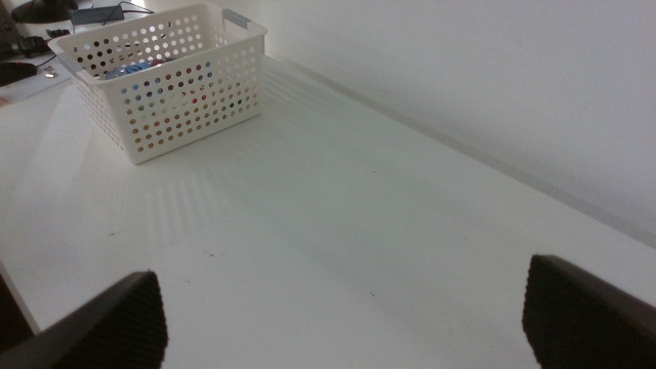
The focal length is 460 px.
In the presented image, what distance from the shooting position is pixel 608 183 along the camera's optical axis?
63.1 centimetres

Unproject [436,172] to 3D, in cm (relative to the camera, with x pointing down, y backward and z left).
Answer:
(-1.7, -68.7, -16.1)

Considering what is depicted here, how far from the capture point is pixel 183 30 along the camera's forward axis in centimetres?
80.7

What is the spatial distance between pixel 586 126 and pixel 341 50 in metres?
0.459

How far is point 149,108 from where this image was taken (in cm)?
63.2

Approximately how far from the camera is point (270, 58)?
0.952m

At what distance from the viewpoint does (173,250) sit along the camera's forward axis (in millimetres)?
560

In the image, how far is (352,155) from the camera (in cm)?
70.9

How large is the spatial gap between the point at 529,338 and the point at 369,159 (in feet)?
1.942

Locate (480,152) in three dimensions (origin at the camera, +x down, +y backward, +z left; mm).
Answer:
(-52, -763, -251)

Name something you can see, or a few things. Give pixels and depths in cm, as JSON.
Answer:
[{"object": "dustbin", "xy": [175, 97], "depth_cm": 65.4}]

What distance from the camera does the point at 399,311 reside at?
507 millimetres

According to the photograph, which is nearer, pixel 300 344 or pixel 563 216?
pixel 300 344

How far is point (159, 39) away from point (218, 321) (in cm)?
51.8

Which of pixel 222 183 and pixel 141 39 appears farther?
pixel 141 39

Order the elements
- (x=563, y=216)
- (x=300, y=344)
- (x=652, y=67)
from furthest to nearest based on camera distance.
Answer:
(x=563, y=216) → (x=652, y=67) → (x=300, y=344)

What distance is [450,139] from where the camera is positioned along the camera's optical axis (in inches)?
31.36

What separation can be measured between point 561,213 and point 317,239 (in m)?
0.338
